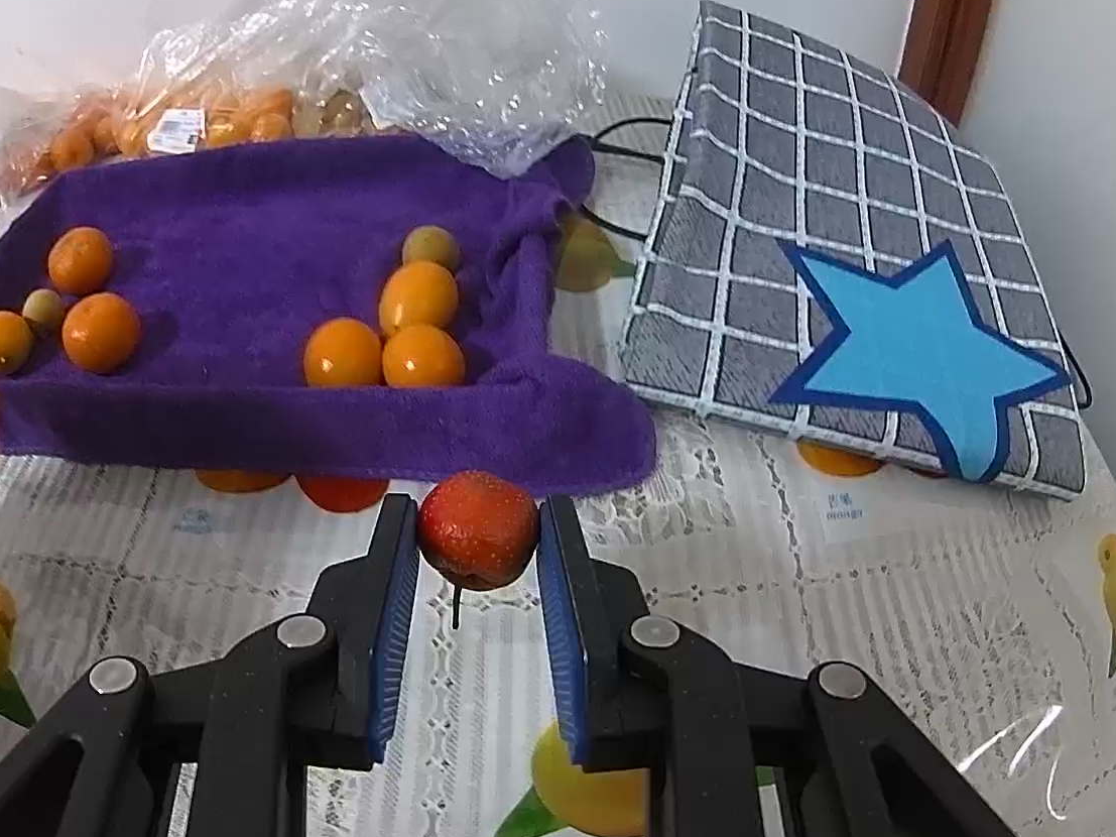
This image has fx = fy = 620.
**Which way does the small red fruit seen at (x=478, y=523) slide in the picture if it's pulled toward the blue star seen at (x=909, y=341), right or left?**
Right

**If the gripper ignored the item closer to the image's bottom edge, which of the blue star seen at (x=909, y=341) or the small red fruit seen at (x=478, y=523) would it pick?**
The blue star

**To bring the small red fruit seen at (x=478, y=523) toward the blue star seen at (x=909, y=341), should the gripper drag it rightward in the image?**
Yes

